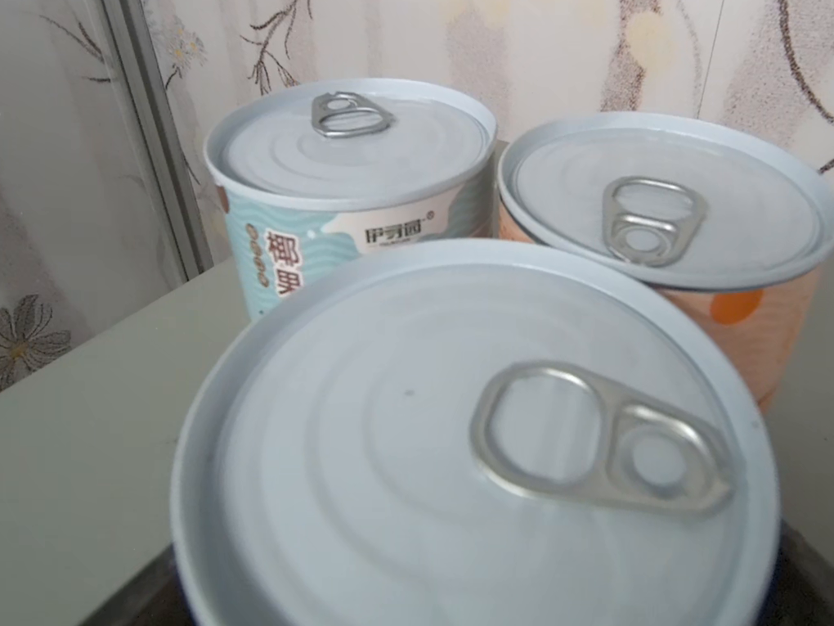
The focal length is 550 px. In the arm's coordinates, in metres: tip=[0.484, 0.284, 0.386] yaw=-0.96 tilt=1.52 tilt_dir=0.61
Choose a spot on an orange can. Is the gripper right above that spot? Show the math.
Orange can: at (679, 200)
Spot straight below the gripper: (478, 554)
Offset right in the picture: about 0.043 m
Offset up in the picture: about 0.053 m
Picture right, in the arm's axes = (cos(yaw), sin(yaw)) = (cos(-0.96), sin(-0.96)) = (0.574, -0.819)
Picture up, in the arm's axes = (-sin(yaw), cos(yaw)) = (0.819, 0.574)
Move = offset right * picture right + offset up * picture up = 0.043 * (0.574, -0.819) + 0.053 * (0.819, 0.574) = (0.068, -0.005) m
Target = tip + move = (0.484, 0.284) + (0.068, -0.005) = (0.552, 0.279) m
Length of the move = sqrt(0.068^2 + (-0.005)^2) = 0.068 m
Lined up (within 0.02 m)? 0.068 >= 0.02, so no
